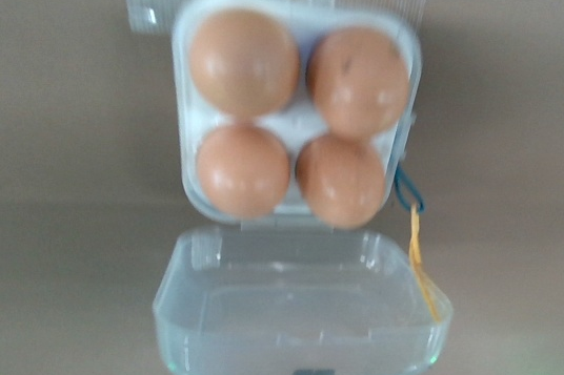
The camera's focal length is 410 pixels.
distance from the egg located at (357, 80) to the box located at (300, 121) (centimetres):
3.6
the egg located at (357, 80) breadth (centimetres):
4.2
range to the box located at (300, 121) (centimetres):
19.0
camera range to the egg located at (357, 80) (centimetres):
16.6
